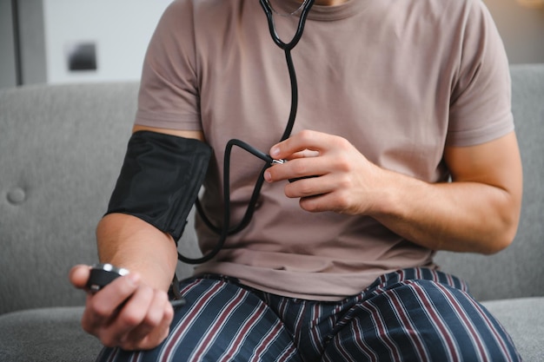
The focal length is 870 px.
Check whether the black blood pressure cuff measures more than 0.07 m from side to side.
Yep.
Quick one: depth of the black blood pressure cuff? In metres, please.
Approximately 1.28 m.
